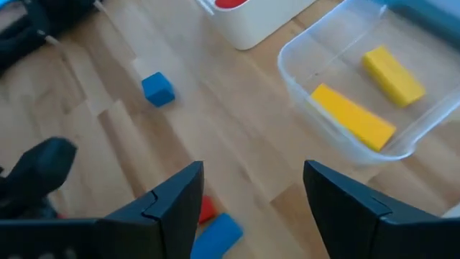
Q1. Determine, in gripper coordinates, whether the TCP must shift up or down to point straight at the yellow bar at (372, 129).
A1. The gripper should go down.

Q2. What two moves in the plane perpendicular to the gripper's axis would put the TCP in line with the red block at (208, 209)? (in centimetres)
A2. Move the gripper 3.8 centimetres to the left and 11.5 centimetres down.

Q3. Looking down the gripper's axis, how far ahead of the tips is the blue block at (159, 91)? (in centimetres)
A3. 20.7 centimetres forward.

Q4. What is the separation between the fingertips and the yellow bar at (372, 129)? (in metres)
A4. 0.188 metres in a straight line.

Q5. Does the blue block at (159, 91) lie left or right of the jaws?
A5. I'd say left.

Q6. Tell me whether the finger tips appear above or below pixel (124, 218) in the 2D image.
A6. In the 2D image, the finger tips are above pixel (124, 218).

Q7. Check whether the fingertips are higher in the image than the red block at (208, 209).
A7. Yes.

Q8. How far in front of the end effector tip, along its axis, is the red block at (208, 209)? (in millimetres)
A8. 113 millimetres forward.

